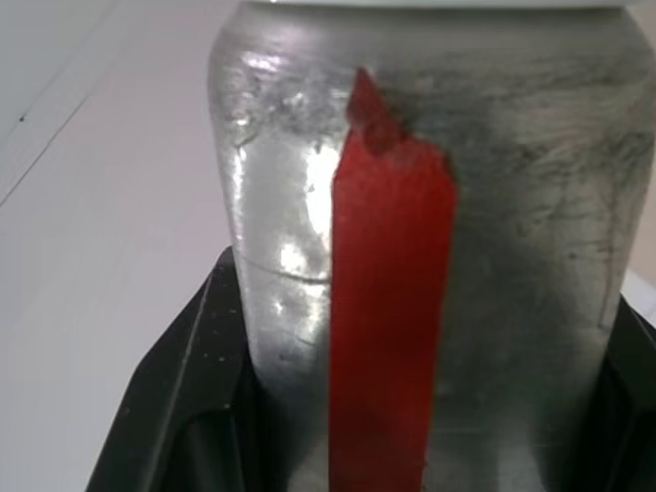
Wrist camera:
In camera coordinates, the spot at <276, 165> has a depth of 5.6 cm.
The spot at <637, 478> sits 6.3 cm from the camera.
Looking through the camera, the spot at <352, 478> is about 6.4 cm away.
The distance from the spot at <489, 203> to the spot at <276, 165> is 2.1 cm.
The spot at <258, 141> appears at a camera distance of 5.7 cm.
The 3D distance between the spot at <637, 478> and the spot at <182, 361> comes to 5.2 cm.
